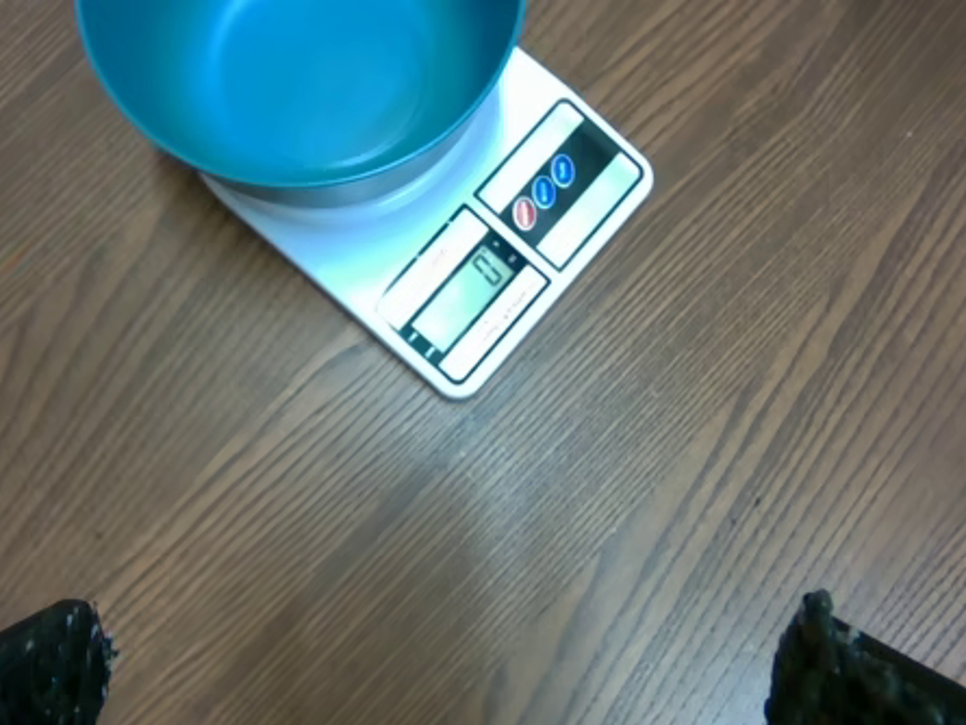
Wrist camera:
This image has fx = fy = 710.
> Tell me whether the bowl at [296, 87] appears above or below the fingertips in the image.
In the image, the bowl at [296, 87] is above the fingertips.
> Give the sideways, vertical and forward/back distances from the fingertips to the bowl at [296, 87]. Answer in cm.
6.9 cm to the left, 5.6 cm up and 27.6 cm forward, relative to the hand.
